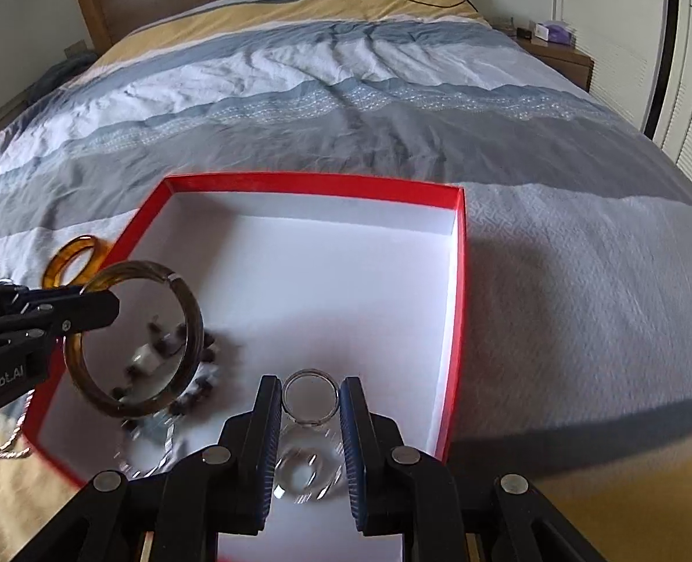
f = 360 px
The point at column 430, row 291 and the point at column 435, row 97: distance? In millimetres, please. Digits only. 296
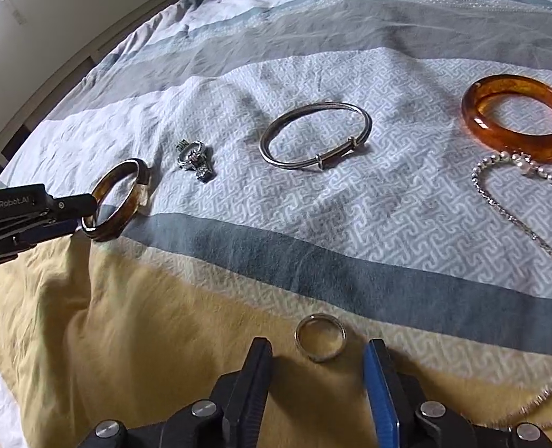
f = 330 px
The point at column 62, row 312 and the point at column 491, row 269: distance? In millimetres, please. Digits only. 258
